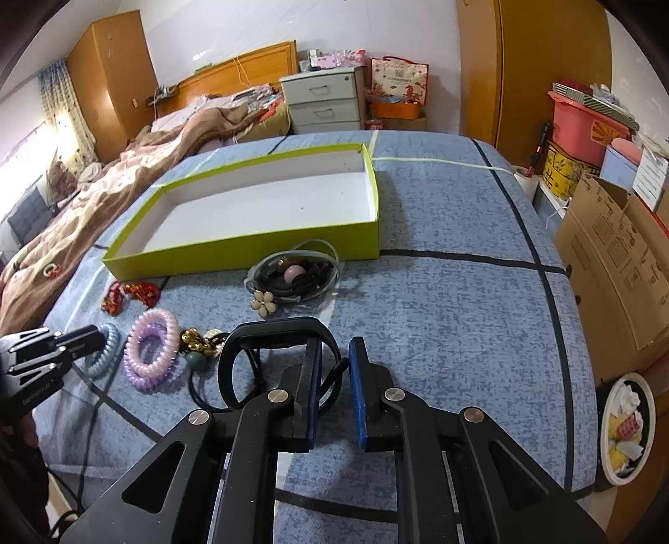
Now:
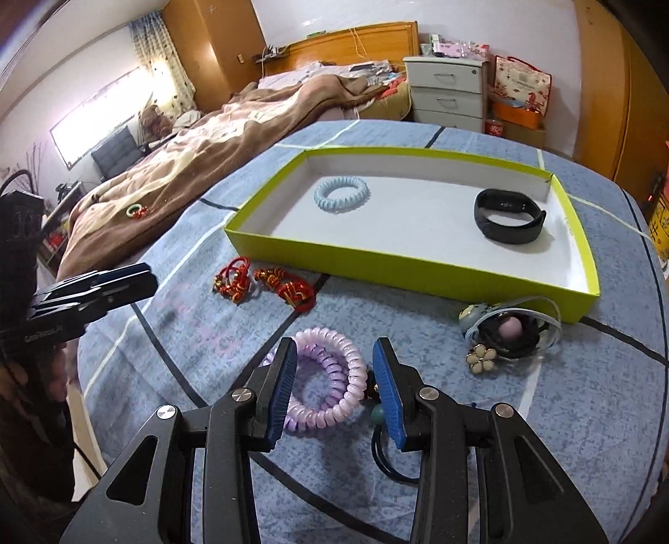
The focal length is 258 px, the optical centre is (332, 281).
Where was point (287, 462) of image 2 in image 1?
[144, 415]
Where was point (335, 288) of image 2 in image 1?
[172, 283]
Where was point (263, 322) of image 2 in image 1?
[130, 321]
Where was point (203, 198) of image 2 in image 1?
[96, 243]
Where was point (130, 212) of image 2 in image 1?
[46, 273]
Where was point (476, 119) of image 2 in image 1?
[354, 123]
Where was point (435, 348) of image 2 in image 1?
[235, 307]
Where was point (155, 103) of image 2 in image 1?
[60, 160]
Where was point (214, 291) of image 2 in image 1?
[103, 311]
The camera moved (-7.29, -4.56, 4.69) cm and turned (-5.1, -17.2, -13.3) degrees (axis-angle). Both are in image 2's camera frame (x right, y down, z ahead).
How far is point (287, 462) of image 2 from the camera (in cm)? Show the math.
Same point in image 1: (144, 415)
Lens distortion: too large to triangulate
Depth by eye ≈ 10.9 cm
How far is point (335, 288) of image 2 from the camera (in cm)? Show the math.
Same point in image 1: (172, 283)
Lens distortion: too large to triangulate
Depth by eye ≈ 17.5 cm
